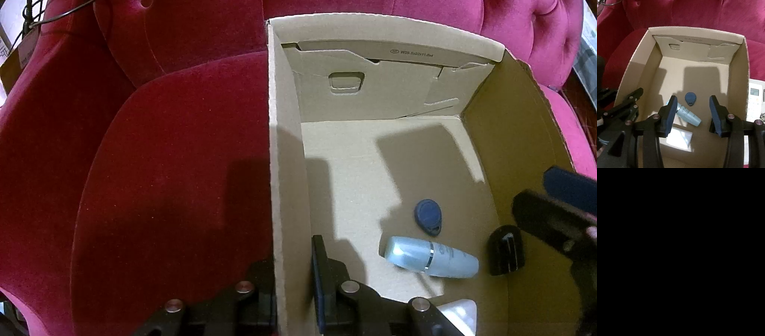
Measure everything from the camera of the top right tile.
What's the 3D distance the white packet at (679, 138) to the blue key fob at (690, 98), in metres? It's about 0.098 metres.
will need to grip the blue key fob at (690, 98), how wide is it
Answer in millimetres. Something like 29 millimetres.
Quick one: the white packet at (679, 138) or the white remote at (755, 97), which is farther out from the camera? The white remote, it's more distant.
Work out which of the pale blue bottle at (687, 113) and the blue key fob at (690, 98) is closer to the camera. That's the pale blue bottle.
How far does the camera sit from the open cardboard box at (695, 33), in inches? Roughly 7.3 inches from the viewpoint.
